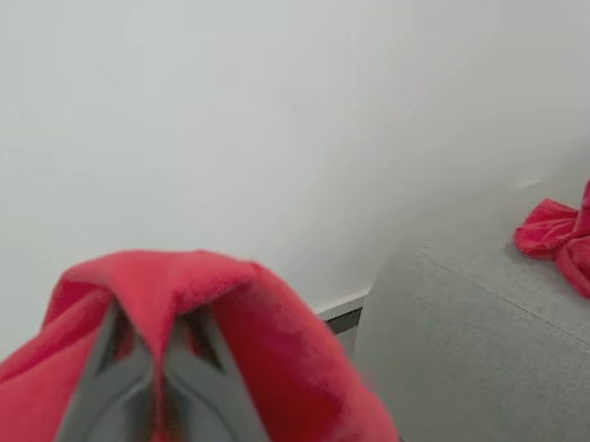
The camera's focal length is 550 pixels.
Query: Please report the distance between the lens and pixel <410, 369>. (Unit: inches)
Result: 25.8
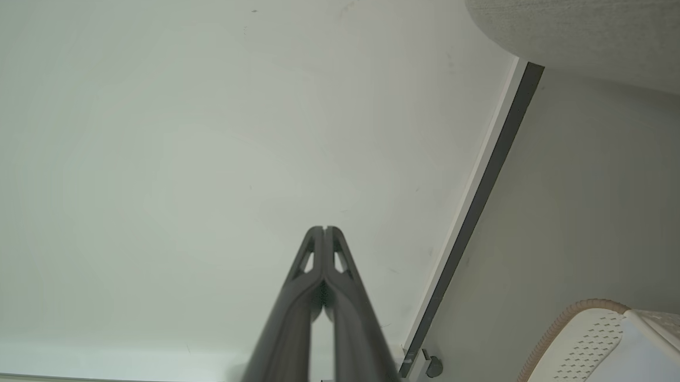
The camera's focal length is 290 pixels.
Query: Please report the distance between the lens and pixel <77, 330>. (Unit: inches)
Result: 33.6
